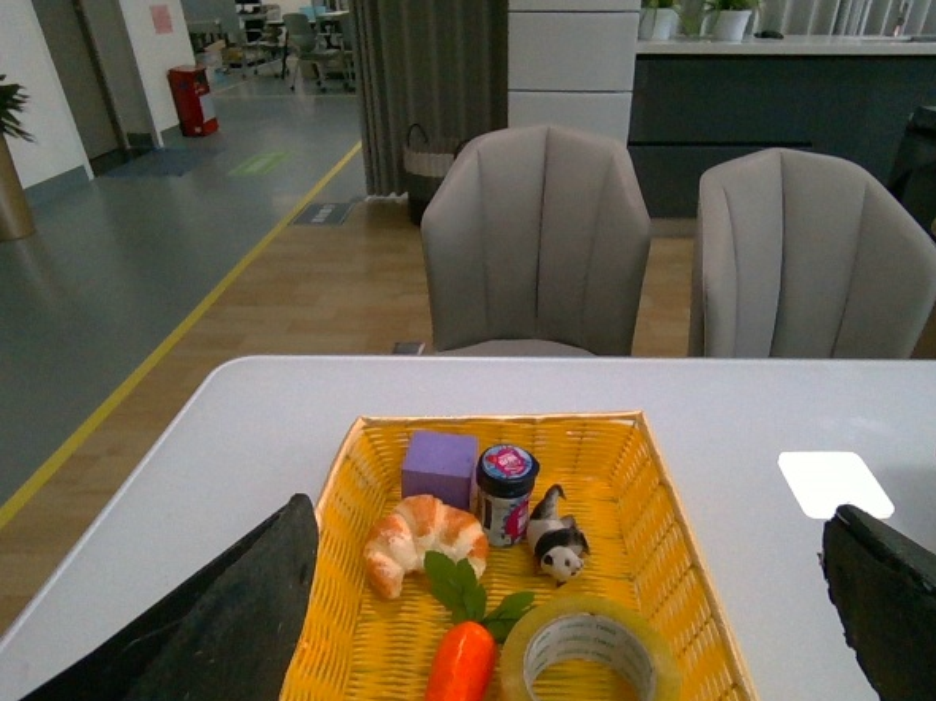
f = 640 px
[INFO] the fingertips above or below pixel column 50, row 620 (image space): above
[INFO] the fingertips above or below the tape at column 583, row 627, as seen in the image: above
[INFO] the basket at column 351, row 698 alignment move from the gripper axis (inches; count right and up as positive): [-4.3, -12.2]
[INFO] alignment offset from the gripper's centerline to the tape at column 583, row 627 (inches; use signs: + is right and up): [+1.6, -10.9]
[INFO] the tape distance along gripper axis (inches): 8.1
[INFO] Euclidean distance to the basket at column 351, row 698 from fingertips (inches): 14.7
